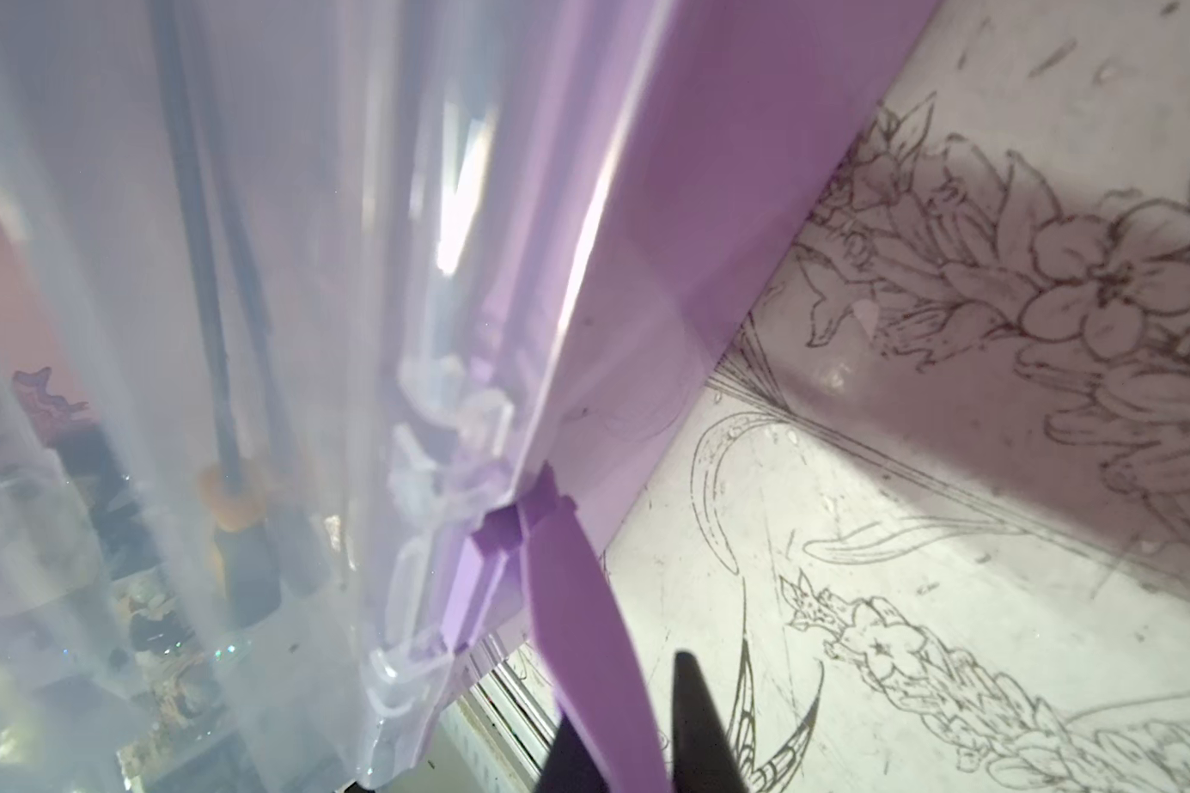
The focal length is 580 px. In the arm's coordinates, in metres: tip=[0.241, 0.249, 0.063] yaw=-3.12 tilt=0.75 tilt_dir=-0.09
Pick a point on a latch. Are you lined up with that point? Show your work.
Latch: pixel (593, 659)
Going straight down, the gripper lands at: (808, 522)
Offset right in the picture ≈ 0.004 m
Offset up in the picture ≈ 0.021 m, after correcting for the viewing angle (in raw pixels, the point is below the landing spot)
Picture right, in the arm's axes = (cos(yaw), sin(yaw)) = (cos(-3.12), sin(-3.12)) = (-1.000, -0.022)
Picture up, in the arm's axes = (-sin(yaw), cos(yaw)) = (0.022, -1.000)
Move = offset right × picture right + offset up × picture up = 0.004 × (-1.000, -0.022) + 0.021 × (0.022, -1.000) = (-0.004, -0.021) m
New position = tip + move = (0.241, 0.249) + (-0.004, -0.021) = (0.237, 0.228) m
Length of the move = √((-0.004)² + (-0.021)²) = 0.021 m
Lined up (within 0.02 m)? 0.021 ≥ 0.02, so no
